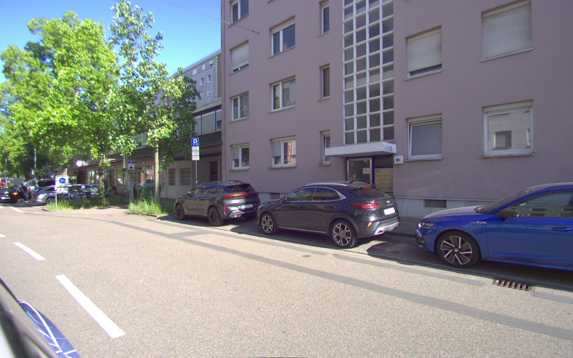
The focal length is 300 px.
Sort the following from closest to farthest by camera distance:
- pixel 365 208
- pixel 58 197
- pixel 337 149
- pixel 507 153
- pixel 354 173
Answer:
pixel 365 208 → pixel 507 153 → pixel 337 149 → pixel 354 173 → pixel 58 197

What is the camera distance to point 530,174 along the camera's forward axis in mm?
7958

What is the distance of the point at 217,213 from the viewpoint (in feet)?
34.6

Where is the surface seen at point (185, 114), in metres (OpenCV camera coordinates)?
(-5.60, -3.57, 17.21)

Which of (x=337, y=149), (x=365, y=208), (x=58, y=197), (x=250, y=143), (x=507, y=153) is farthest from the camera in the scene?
(x=58, y=197)

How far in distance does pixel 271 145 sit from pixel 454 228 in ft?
35.1

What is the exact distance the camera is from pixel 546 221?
4460 millimetres

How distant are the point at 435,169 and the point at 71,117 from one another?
1942 centimetres

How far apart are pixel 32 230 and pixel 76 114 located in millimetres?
9773

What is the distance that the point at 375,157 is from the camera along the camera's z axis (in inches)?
446

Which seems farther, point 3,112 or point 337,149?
point 3,112

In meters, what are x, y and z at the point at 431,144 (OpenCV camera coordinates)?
(5.01, -1.09, 9.98)

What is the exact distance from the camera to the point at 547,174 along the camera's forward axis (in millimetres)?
7737

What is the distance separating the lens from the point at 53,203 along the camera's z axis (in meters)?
19.3

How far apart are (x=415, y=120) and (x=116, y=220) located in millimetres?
12791

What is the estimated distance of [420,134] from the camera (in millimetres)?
10299

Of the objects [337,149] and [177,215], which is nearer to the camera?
[337,149]

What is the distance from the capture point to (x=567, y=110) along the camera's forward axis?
747 cm

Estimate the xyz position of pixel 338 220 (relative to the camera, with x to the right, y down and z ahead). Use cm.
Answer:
(138, 102, 730)

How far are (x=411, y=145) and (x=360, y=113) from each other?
3370 mm

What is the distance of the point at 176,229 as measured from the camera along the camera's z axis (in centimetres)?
1033

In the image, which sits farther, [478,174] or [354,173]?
[354,173]

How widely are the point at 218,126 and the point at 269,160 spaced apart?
28.3ft
